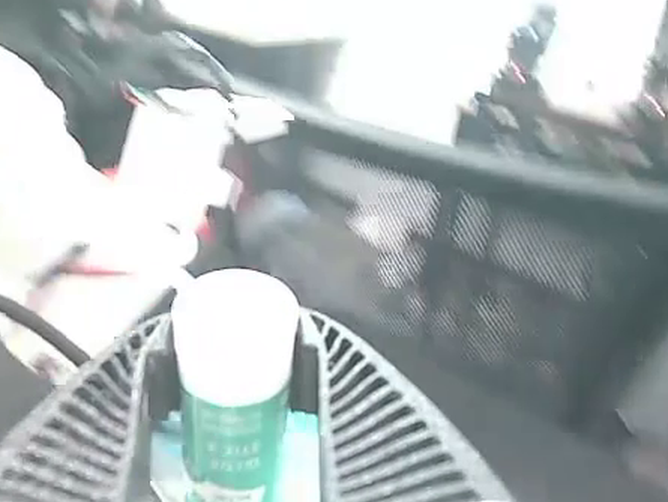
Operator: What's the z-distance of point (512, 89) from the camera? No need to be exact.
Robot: ~1264 millimeters
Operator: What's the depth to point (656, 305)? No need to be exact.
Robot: ~505 millimeters
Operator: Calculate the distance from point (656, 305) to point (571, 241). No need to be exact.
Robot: ~72 millimeters
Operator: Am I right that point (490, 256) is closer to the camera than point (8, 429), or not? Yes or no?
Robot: No
